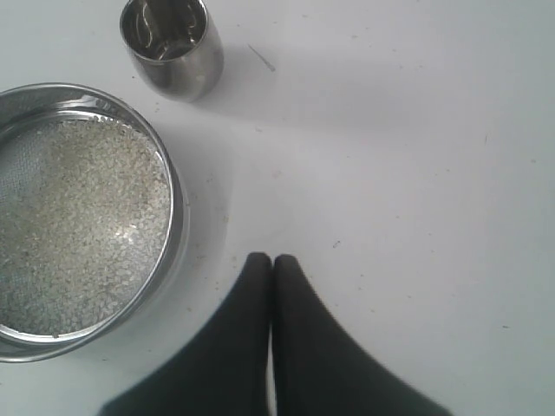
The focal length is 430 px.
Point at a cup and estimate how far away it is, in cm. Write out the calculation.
Pixel: (173, 45)
Edge pixels: (127, 51), (223, 51)
Span in pixels = 223 - 127 = 96 px
Actual span ≈ 8.7 cm
Depth = focal length * actual span / span in pixels = 430 * 8.7 / 96 = 39.0 cm
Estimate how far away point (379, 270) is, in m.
0.36
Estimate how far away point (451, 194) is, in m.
0.38
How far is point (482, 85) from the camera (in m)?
0.41
